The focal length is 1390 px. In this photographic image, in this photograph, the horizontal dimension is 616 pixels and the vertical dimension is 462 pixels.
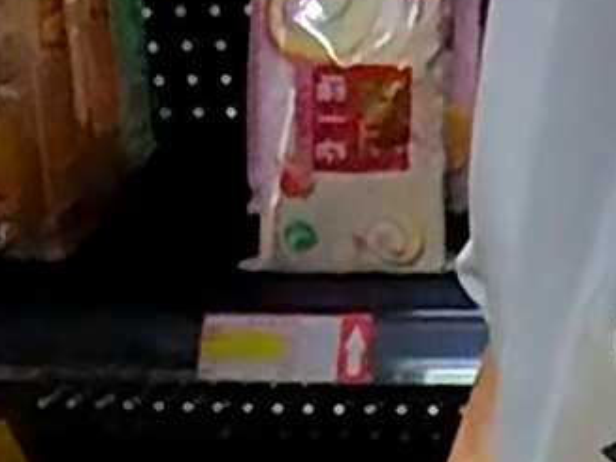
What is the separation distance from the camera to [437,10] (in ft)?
2.329

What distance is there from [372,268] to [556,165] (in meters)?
0.427

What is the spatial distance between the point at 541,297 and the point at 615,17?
6.8 centimetres

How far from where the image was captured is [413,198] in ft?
2.371

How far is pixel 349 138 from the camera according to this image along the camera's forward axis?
0.706m

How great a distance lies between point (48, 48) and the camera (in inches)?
29.62

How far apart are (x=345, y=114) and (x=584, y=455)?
1.392ft

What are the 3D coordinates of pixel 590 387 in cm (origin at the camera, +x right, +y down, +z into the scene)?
(6.1, 3.4, 29.4)

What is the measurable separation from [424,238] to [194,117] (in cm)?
24.5

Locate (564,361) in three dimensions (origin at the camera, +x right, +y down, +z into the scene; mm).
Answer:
(57, 29, 305)

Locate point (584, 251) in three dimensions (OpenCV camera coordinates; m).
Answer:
(0.060, 0.005, 0.300)

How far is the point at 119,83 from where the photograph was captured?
2.767 feet

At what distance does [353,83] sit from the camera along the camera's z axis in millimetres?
700

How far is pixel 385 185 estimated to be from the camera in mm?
714

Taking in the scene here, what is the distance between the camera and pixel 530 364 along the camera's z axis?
0.322m

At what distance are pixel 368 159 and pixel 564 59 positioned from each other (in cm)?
40.5

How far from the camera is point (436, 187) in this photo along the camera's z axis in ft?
2.385
